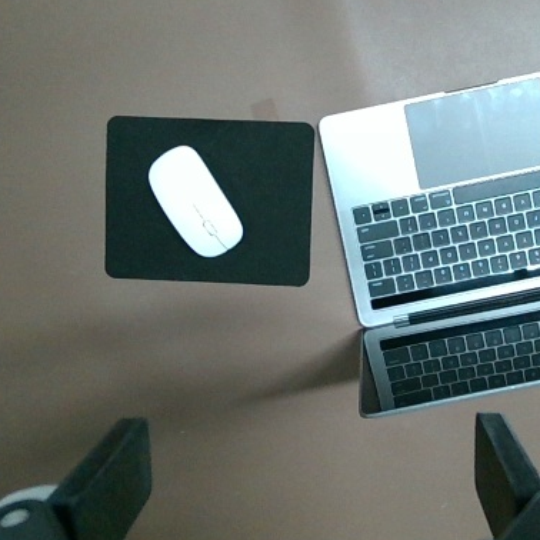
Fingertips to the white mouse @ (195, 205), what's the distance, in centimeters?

About 39.4 centimeters

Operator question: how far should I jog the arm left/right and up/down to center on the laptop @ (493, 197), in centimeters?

Right: 14.9 centimeters, up: 5.0 centimeters

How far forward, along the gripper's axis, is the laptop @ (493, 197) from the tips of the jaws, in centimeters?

About 37.9 centimeters

